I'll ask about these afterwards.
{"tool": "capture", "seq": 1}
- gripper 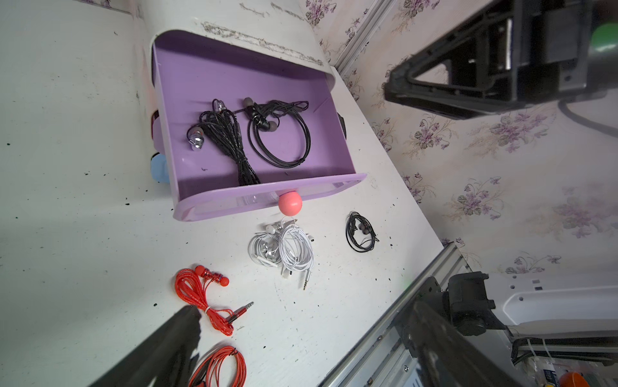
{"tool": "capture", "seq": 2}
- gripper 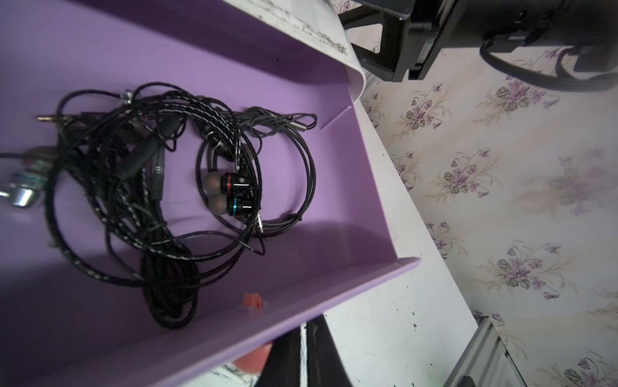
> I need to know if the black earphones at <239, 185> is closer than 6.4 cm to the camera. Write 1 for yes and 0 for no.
0
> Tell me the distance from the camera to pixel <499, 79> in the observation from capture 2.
52.0 cm
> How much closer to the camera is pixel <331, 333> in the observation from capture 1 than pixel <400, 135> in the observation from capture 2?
35.2 cm
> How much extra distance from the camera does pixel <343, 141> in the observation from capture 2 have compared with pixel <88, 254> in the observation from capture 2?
8.9 cm
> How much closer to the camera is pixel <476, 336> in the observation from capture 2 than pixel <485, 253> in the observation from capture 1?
16.9 cm
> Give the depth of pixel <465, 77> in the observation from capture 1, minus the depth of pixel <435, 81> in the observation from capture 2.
-45.8 cm
